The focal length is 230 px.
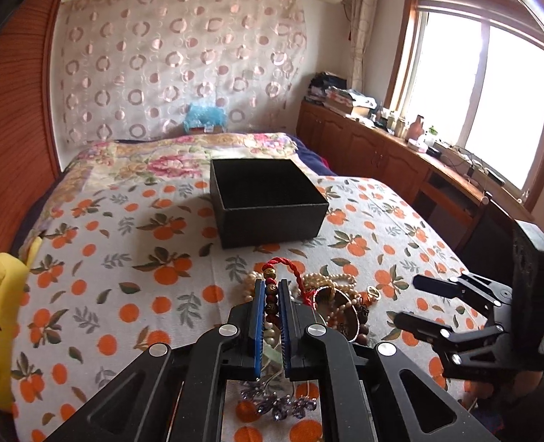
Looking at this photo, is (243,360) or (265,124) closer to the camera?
(243,360)

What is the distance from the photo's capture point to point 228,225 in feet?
0.762

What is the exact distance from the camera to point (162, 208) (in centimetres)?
29.4

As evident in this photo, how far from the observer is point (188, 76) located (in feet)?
5.131

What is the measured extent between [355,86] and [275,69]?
2.565 feet

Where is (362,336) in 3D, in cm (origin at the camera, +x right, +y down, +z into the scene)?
(8.7, 10.9, 18.2)

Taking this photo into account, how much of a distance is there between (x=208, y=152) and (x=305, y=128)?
4.301ft

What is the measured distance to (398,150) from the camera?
4.148 ft

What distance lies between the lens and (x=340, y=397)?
0.143 feet

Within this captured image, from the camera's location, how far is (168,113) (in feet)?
5.553

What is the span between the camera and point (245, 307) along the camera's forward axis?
0.097m

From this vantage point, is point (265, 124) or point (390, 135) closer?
point (390, 135)

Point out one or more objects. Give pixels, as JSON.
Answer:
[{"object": "open black box", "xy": [267, 201]}]

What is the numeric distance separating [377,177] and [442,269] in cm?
132.8

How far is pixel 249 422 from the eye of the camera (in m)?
0.118

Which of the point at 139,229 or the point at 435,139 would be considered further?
the point at 435,139

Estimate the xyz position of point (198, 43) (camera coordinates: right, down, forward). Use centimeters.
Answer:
(-61.9, -151.0, 139.6)

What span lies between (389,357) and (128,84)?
215.6 centimetres
